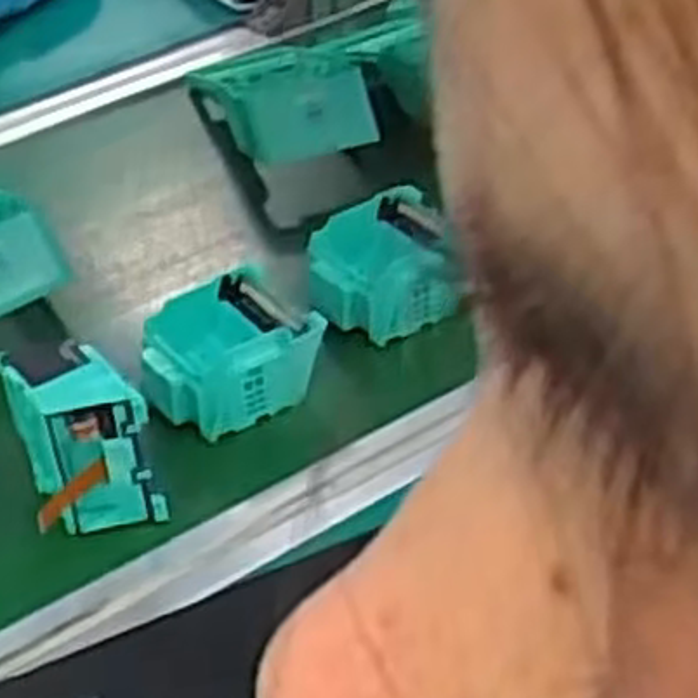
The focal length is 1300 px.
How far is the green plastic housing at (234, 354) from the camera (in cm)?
66.3
